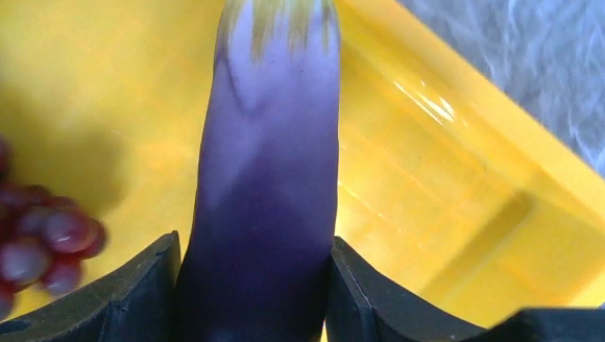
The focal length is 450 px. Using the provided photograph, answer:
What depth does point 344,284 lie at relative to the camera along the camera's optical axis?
0.101 m

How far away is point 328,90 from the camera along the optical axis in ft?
0.373

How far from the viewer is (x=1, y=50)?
0.725ft

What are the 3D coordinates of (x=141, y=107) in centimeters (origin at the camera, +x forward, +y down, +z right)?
(23.0, -3.3, -8.4)

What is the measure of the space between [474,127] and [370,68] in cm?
6.0

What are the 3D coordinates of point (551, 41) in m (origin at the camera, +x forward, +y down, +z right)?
(0.232, -0.063, 0.121)

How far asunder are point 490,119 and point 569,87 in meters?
0.083

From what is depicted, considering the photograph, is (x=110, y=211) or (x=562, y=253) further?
(x=110, y=211)

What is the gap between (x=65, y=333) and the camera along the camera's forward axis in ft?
0.213

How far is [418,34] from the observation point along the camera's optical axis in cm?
18.3

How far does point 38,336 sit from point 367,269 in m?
0.072

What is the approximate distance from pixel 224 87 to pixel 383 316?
6.3cm

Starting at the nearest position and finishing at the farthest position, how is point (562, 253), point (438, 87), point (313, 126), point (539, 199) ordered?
point (313, 126) < point (438, 87) < point (562, 253) < point (539, 199)

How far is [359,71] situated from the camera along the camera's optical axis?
0.230m

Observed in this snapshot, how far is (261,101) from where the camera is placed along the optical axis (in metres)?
0.107

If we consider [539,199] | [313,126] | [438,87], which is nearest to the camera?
[313,126]

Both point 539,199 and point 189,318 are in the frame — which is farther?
point 539,199

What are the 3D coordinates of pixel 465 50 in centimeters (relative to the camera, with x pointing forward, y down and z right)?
(23.1, -5.9, 8.0)

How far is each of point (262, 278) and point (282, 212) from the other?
0.72 inches

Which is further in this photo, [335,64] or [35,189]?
[35,189]

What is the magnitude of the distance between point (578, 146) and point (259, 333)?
207 millimetres

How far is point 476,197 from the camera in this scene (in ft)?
0.799

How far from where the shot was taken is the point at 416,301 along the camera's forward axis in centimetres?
9.1
